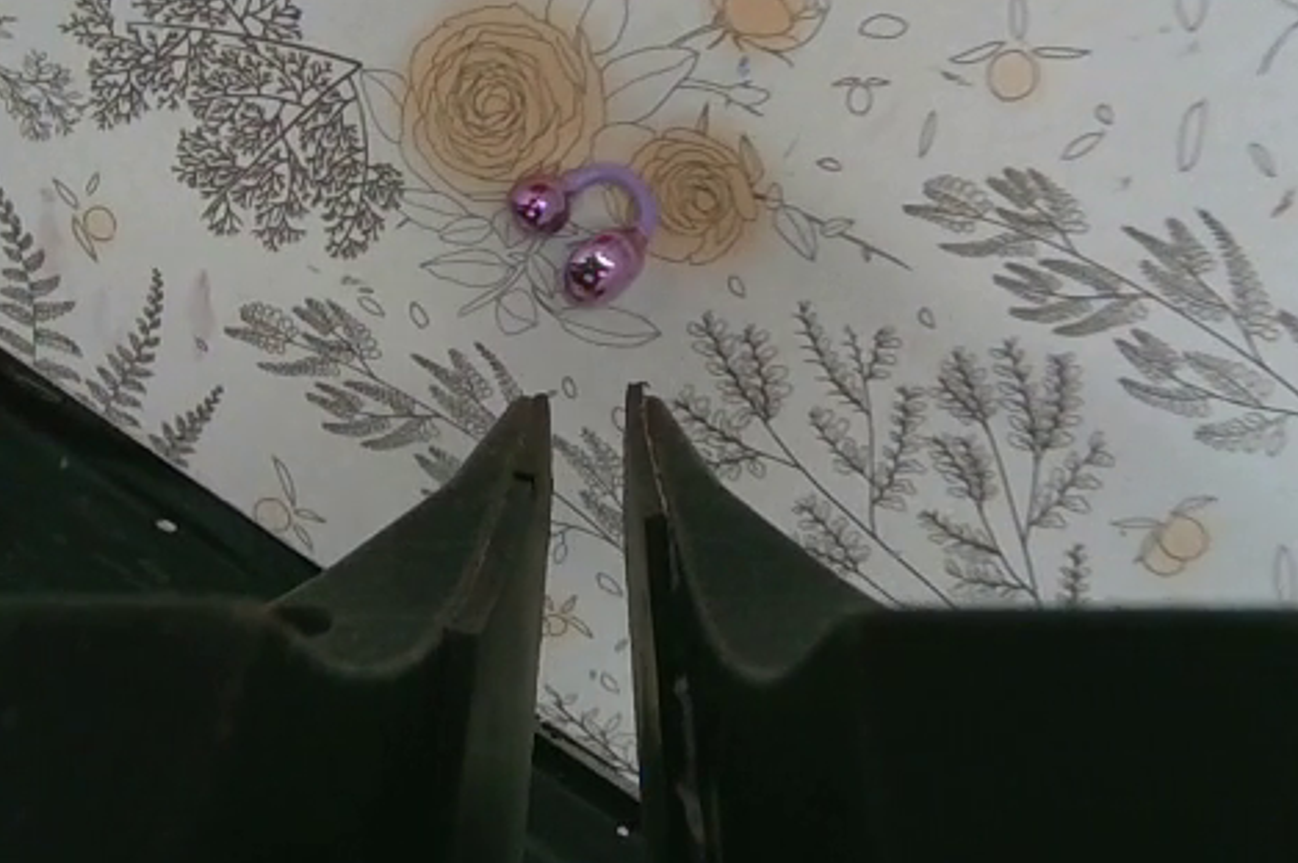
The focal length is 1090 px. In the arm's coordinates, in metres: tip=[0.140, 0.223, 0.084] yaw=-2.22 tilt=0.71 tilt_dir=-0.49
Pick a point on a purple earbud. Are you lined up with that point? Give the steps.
Purple earbud: pixel (604, 266)
Spot straight below the gripper: (640, 312)
Offset right in the image ≈ -0.005 m
Offset up in the image ≈ 0.012 m
Image right, in the arm's axes = (cos(yaw), sin(yaw)) = (cos(-2.22), sin(-2.22)) = (-0.605, -0.797)
Image up, in the arm's axes = (-sin(yaw), cos(yaw)) = (0.797, -0.605)
Move = offset right × image right + offset up × image up = -0.005 × (-0.605, -0.797) + 0.012 × (0.797, -0.605) = (0.013, -0.003) m
Target = tip + move = (0.140, 0.223) + (0.013, -0.003) = (0.153, 0.220) m
Length of the move = √(0.013² + (-0.003)²) = 0.013 m
Lined up (within 0.02 m)? 0.013 < 0.02, so yes
